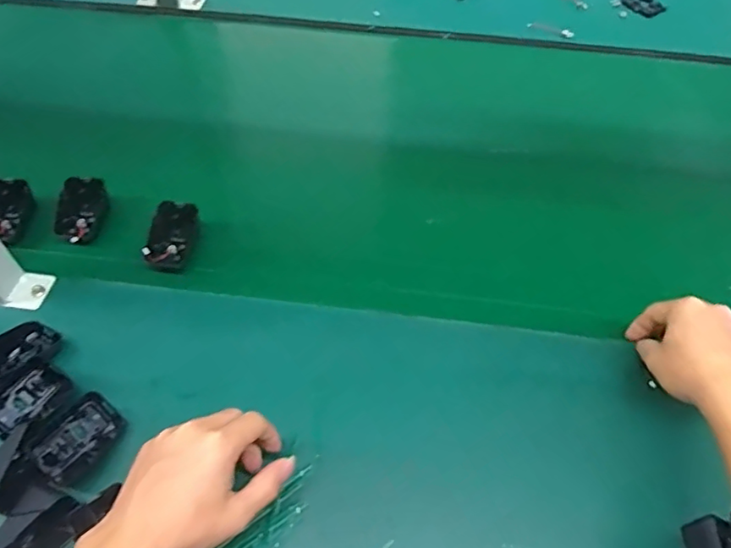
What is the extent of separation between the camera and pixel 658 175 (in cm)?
72.3

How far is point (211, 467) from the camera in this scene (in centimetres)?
37.0

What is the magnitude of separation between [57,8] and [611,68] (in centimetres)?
85.2

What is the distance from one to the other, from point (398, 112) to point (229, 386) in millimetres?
459

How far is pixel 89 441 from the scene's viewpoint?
46.3 cm

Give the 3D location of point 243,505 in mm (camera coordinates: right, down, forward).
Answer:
(-81, 154, 379)

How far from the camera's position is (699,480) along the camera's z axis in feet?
1.557

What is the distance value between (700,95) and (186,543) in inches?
33.90

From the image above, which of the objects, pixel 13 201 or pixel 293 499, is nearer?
pixel 293 499

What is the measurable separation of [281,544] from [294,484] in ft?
0.149

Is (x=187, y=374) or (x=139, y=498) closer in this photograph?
(x=139, y=498)

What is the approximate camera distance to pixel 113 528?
13.80 inches

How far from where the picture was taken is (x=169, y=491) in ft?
1.177

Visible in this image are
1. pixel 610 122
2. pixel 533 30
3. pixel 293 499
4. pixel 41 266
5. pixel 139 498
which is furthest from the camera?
pixel 533 30

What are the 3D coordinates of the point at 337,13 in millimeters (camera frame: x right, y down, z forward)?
(-46, -422, 921)

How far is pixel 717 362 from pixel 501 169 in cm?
37.2

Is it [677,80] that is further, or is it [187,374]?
[677,80]

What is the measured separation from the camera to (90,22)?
86.0 centimetres

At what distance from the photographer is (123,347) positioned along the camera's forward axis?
0.518m

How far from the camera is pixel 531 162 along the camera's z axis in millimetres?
733

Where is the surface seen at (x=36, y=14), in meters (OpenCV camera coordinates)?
(-0.499, -0.394, 0.866)

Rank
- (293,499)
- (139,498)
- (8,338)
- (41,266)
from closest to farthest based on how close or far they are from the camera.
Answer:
(139,498), (293,499), (8,338), (41,266)

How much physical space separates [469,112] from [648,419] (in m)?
0.449
